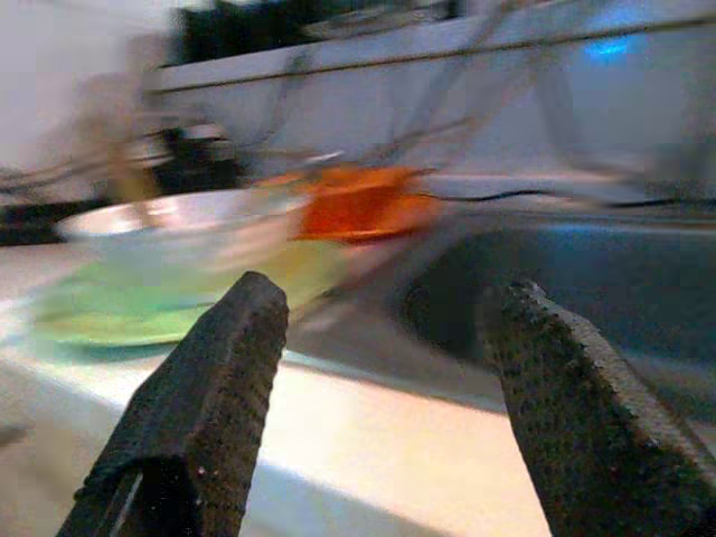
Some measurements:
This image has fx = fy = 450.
**Which lies at a shorter distance from the camera: the surface at column 649, row 483 or the surface at column 297, row 382? Format: JSON**
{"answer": "surface at column 649, row 483"}

**Please tell me the depth of the surface at column 546, row 126 as seen from the camera. In centimetres, please. Format: JSON**
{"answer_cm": 53}

**What is the depth value of the surface at column 119, row 431? In centimetres, please. Format: JSON**
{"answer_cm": 6}

